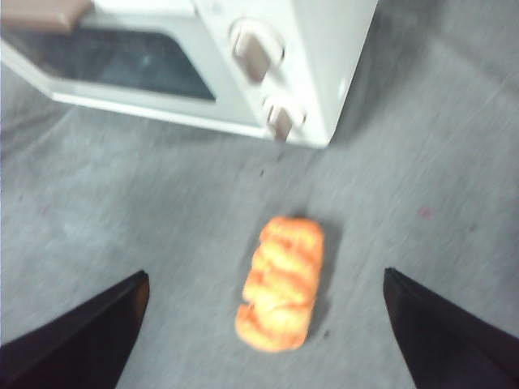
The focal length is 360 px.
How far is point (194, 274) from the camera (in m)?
0.352
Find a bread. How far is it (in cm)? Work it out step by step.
Position in the image: (281, 284)
Edges: (265, 350), (298, 219)
Span in pixels = sqrt((298 - 265)^2 + (350 - 219)^2) = 135 px
Physical span ≈ 11.0 cm
Distance from the camera = focal length * physical span / span in pixels = 360 * 11.0 / 135 = 29.3 cm
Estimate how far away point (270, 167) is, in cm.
37.6
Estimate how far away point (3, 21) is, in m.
0.267
